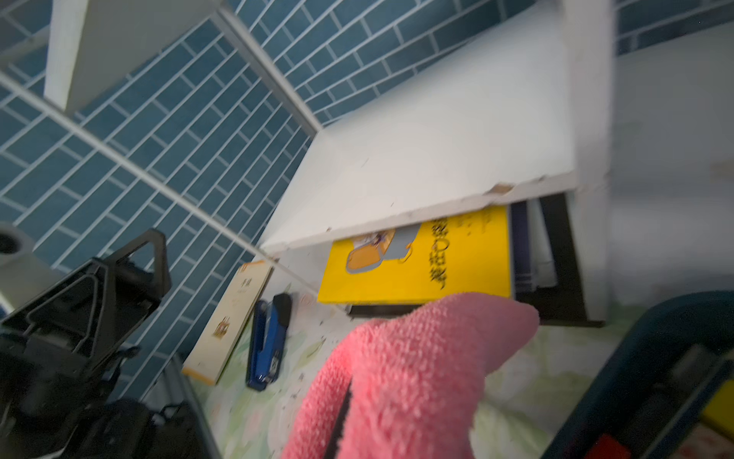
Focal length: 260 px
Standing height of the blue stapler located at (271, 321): 3.5 centimeters
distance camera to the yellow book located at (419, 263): 24.2 centimeters
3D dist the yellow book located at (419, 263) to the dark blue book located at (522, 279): 8.3 centimeters
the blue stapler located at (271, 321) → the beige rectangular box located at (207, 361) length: 21.9 centimeters
